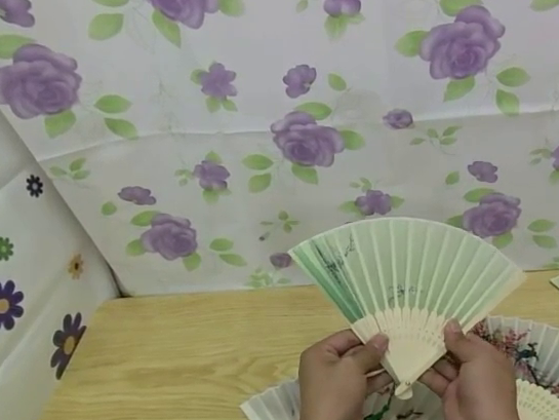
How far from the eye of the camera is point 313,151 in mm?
631

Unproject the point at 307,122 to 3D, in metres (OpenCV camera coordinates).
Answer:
(0.034, -0.113, 0.606)

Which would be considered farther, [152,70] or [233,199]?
[233,199]

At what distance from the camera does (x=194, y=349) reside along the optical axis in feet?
2.316

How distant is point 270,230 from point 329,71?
0.259 metres

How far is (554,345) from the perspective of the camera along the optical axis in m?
0.583

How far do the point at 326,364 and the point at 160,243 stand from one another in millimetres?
371

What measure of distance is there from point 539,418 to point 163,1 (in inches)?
24.86

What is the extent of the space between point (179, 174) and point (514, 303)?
499 millimetres

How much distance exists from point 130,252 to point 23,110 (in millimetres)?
248

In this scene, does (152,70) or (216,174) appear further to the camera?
(216,174)

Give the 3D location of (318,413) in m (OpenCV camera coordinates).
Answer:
(0.033, 0.198, 0.431)

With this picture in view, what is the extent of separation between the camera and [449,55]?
52.8 cm

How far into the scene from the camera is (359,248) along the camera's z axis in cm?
51.2

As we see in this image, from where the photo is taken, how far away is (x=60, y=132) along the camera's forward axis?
24.83 inches

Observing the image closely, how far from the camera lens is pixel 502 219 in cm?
65.8

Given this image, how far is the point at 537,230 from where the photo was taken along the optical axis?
656mm

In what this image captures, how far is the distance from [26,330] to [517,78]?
2.095 ft

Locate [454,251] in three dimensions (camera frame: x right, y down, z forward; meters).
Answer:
(0.190, 0.050, 0.525)

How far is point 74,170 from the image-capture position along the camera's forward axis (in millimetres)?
662
